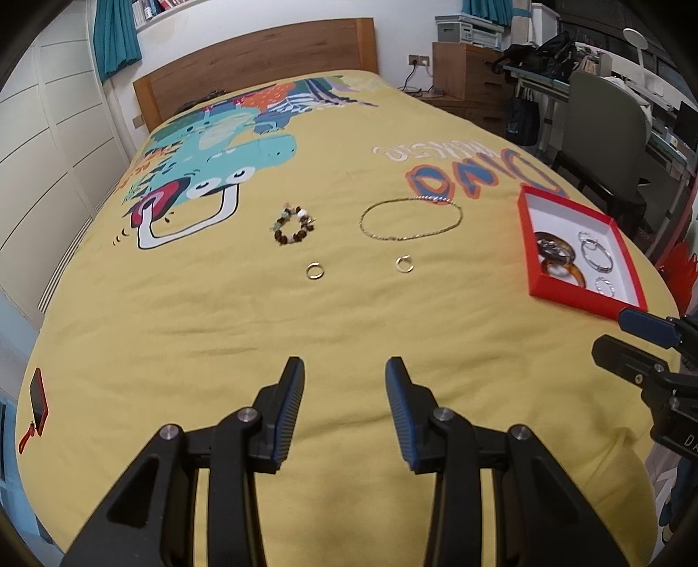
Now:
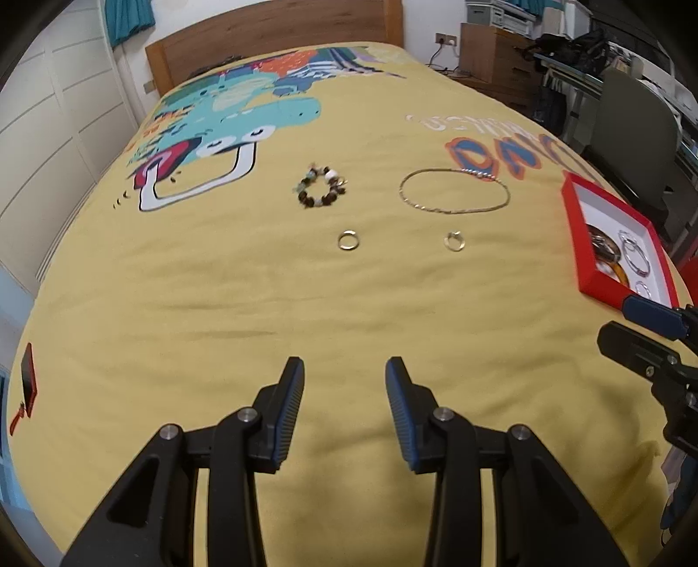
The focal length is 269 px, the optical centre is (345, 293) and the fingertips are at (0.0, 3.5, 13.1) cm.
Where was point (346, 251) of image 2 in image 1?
[313, 280]
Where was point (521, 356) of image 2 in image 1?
[463, 356]
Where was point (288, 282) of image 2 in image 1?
[267, 307]
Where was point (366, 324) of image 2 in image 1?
[329, 338]
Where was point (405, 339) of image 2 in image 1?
[360, 348]
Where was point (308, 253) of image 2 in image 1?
[282, 283]
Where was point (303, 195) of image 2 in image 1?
[278, 233]
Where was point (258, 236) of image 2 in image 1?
[242, 270]
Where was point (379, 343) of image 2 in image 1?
[339, 353]
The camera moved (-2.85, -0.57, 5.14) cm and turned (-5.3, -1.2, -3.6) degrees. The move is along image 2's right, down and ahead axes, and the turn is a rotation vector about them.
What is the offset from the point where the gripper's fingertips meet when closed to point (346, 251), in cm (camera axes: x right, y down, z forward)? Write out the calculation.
Same point in image 1: (313, 280)
Lens distortion: small
With the camera's turn undone = (313, 280) rotated by (5.3, 1.2, 3.6) degrees = (320, 253)
Disparity in x = 320 - 346 = -26 px
Pixels from centre = 320 - 345 = -25 px
Depth = (focal length * move right - pixels from centre * move ahead) / disparity = (269 * (-2.85) - (-25) * 5.14) / (-26) = (-766.65 - (-128.5)) / (-26) = -638.15 / (-26) = 24.5 cm
Right of the camera = (x - centre x) * depth / focal length = (346 - 345) * 24.5 / 269 = 0.1 cm
Down from the camera = (y - centre y) * depth / focal length = (251 - 293) * 24.5 / 269 = -3.8 cm
From the fingertips = (right, down, depth) - fingertips = (0.1, -3.8, 24.5) - (0.0, 3.5, 13.1) = (0.1, -7.3, 11.4) cm
Between the fingers? no
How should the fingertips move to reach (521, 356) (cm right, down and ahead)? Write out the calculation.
Same point in image 1: (463, 356)
Lens distortion: too large to triangulate
Estimated depth ~ 17.6 cm
Right of the camera ~ 14.0 cm
Down from the camera ~ 5.0 cm
From the fingertips = (right, down, depth) - fingertips = (14.0, 5.0, 17.6) - (0.0, 3.5, 13.1) = (14.0, 1.5, 4.5) cm
Between the fingers? no
